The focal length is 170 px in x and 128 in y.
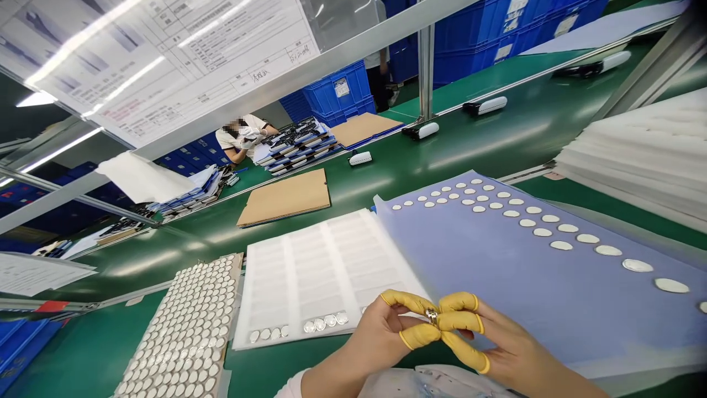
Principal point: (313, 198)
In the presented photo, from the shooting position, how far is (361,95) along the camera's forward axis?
50.35 inches

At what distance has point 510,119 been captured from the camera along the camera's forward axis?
2.781 feet

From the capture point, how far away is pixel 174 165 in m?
4.000

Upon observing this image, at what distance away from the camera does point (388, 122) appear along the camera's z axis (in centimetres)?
175.8

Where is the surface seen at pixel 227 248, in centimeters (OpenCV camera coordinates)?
(-80.3, 61.9, 161.1)

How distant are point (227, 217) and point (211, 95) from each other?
5.178ft

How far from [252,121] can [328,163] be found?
0.782 metres

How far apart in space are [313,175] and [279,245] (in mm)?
486

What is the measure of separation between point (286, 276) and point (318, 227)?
8.78 inches

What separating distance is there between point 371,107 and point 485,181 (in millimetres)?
1213

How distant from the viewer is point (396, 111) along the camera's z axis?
1191 mm

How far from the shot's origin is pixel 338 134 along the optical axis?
202.9 cm

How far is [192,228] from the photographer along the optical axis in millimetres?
1587

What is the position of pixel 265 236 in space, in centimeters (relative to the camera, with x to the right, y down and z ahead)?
(-42.0, 43.6, 149.6)

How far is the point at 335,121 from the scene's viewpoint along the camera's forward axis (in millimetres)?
1373

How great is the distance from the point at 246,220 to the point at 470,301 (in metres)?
0.857

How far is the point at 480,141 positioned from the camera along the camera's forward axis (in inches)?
34.23

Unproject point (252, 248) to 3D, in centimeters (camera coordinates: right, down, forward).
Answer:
(-23.7, 25.7, 67.2)
